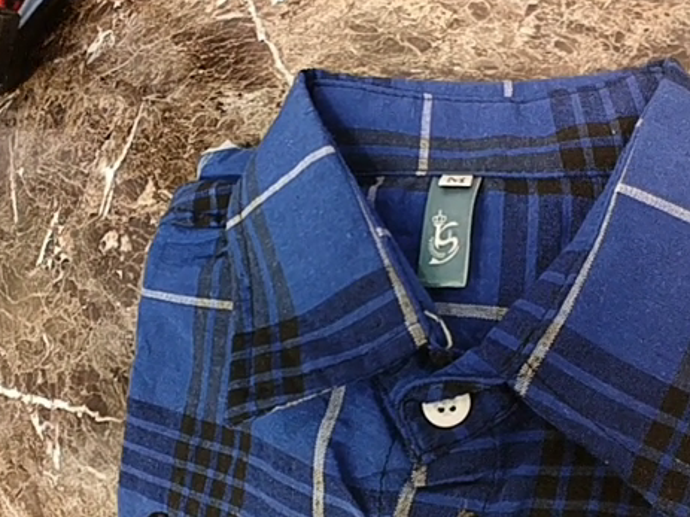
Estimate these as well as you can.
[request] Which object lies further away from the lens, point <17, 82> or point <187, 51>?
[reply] point <17, 82>
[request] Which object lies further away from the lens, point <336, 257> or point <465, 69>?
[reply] point <465, 69>
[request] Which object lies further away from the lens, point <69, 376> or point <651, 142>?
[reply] point <69, 376>
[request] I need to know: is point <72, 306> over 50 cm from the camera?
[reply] no
